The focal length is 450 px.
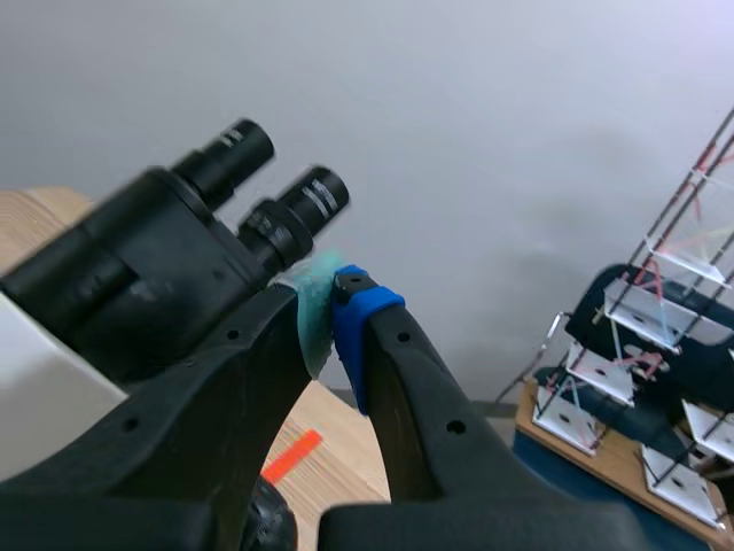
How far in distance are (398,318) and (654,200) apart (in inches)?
52.49

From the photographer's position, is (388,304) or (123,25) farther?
(123,25)

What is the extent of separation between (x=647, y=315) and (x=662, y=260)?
134 mm

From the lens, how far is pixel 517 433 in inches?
41.61

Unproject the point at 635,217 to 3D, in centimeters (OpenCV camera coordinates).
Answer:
(71.1, -15.0, 120.9)

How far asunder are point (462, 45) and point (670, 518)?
110.5 centimetres

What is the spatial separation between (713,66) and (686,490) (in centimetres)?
97.1

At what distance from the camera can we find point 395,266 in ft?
4.000

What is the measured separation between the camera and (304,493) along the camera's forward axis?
0.465 m

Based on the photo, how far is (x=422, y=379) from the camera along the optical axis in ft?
0.245

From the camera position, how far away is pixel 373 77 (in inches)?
37.23

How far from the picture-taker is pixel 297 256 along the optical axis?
212 millimetres

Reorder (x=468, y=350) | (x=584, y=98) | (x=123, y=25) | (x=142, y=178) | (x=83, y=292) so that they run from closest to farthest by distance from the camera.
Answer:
1. (x=83, y=292)
2. (x=142, y=178)
3. (x=123, y=25)
4. (x=584, y=98)
5. (x=468, y=350)

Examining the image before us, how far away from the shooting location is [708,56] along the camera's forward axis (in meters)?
0.997

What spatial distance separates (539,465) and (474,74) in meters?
0.874

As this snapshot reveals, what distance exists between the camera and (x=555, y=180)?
112.9 centimetres

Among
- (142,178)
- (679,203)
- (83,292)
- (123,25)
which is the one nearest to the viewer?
(83,292)

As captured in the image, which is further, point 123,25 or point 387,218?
point 387,218

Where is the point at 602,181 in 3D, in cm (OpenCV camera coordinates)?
(58.6, -23.4, 114.4)

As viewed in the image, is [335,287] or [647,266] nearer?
[335,287]

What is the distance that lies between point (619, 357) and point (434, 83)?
30.53 inches

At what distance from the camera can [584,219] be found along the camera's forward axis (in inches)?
47.30

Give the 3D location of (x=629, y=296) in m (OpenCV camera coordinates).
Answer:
(0.577, 0.054, 1.010)
